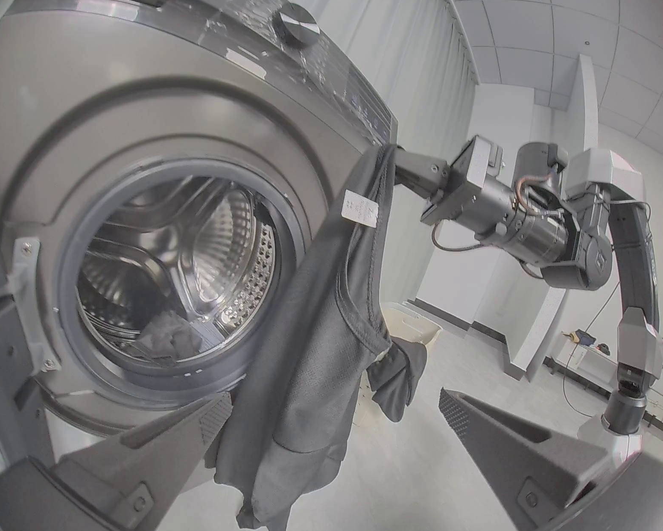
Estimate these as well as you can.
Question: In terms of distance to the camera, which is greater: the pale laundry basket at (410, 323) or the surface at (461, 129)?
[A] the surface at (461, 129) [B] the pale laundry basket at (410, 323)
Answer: A

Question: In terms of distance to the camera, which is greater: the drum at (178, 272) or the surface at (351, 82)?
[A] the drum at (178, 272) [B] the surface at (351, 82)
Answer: A

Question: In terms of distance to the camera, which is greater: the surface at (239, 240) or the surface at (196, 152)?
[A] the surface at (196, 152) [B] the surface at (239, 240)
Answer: B

